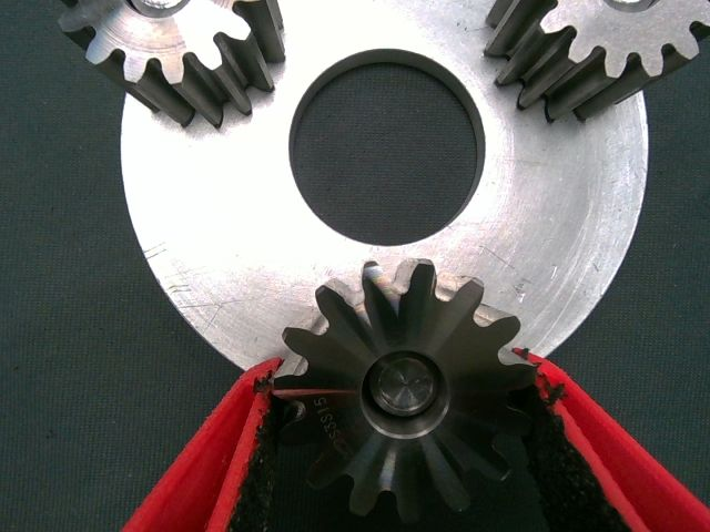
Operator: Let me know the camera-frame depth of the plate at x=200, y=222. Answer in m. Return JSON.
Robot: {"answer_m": 0.109}
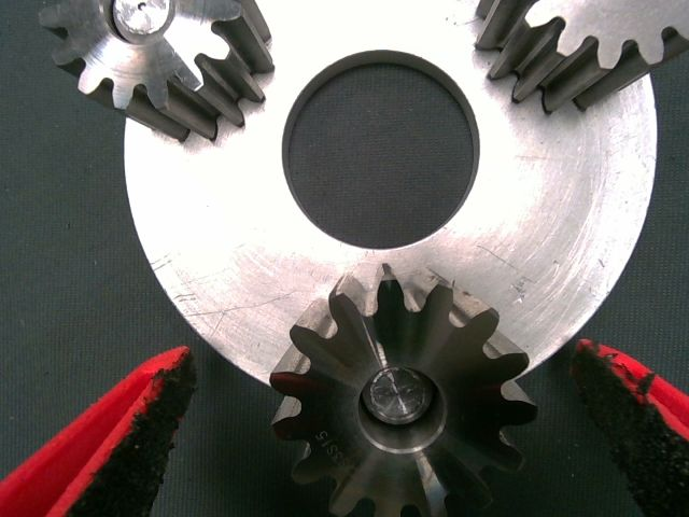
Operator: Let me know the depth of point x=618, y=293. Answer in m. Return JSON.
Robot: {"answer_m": 0.110}
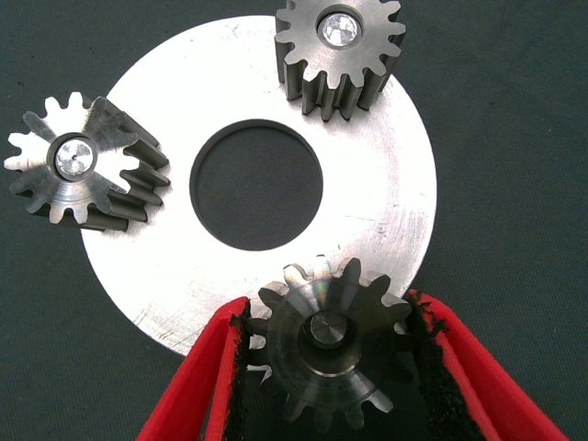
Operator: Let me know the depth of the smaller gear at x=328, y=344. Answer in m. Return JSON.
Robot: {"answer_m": 0.092}
